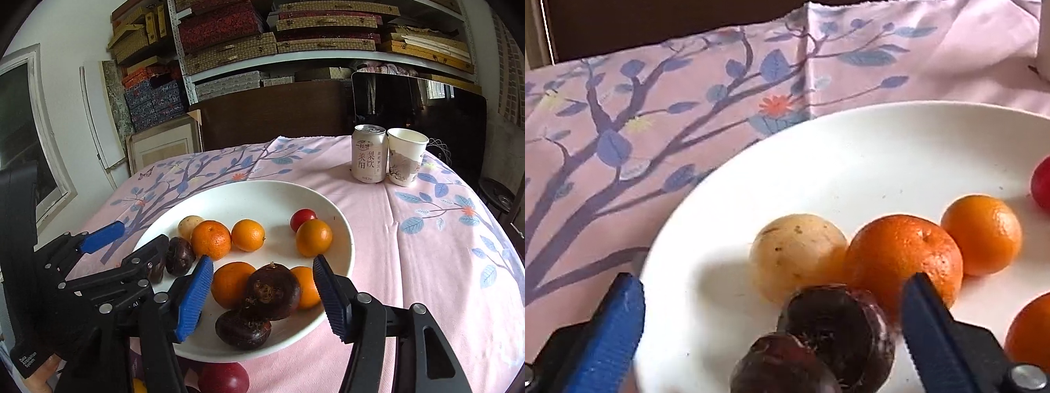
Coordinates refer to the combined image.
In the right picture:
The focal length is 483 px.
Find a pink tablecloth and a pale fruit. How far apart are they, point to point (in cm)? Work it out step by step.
Pink tablecloth: pixel (528, 210), depth ~ 29.5 cm
Pale fruit: pixel (798, 259), depth ~ 18.6 cm
Offset in the image plane ~ 17.4 cm
Depth offset = 29.5 - 18.6 = 10.9 cm
Total distance = sqrt(offset in the image plane**2 + depth offset**2) = sqrt(17.4**2 + 10.9**2) = 20.5 cm
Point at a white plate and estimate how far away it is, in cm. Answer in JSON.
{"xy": [857, 148], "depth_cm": 26.9}
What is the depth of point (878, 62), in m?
0.397
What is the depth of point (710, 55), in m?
0.446
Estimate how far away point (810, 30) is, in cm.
45.4
